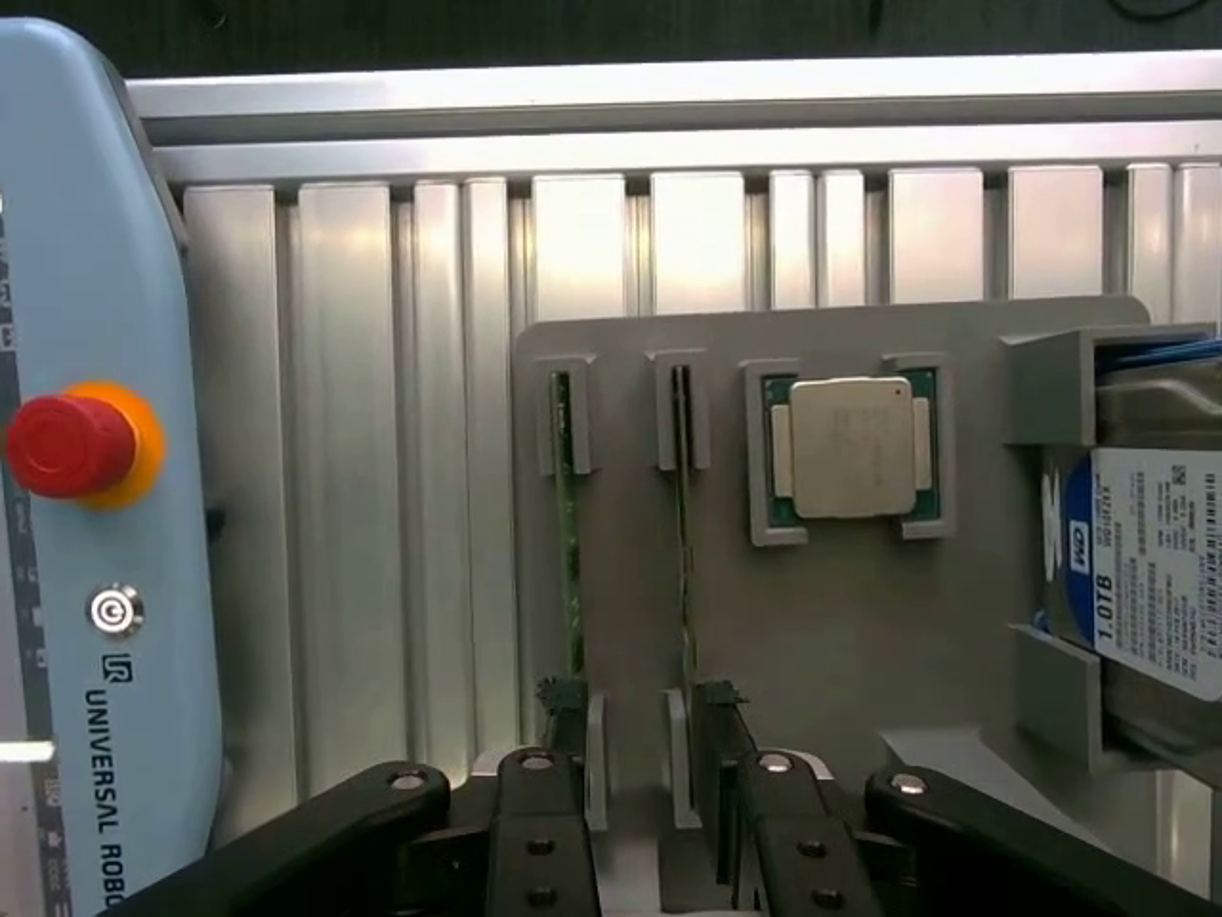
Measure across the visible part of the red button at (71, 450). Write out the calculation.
Physical size: about 2.7 cm
Opposite edges: (71, 396), (71, 497)
Size in pixels = 497 - 396 = 101 px
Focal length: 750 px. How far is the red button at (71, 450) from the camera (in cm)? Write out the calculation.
Distance from the camera = focal length * physical size / size in pixels = 750 * 2.7 / 101 = 20.0 cm
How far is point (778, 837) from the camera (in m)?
0.085
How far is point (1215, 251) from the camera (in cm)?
25.0
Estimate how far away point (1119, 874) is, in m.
0.080
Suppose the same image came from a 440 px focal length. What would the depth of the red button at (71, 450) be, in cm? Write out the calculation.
Distance from the camera = focal length * physical size / size in pixels = 440 * 2.7 / 101 = 11.8 cm
